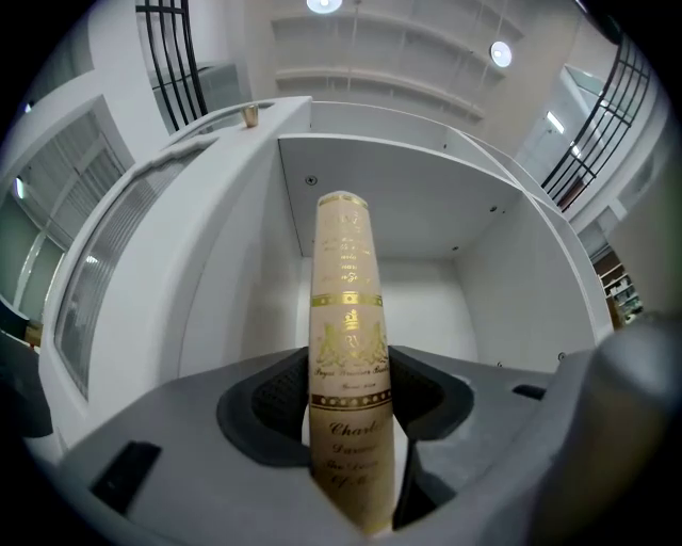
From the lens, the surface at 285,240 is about 207 mm away.
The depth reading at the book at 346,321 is 79 mm.
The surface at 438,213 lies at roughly 240 mm from the camera.
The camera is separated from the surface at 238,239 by 93 mm.
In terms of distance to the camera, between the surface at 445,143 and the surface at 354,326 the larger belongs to the surface at 445,143.
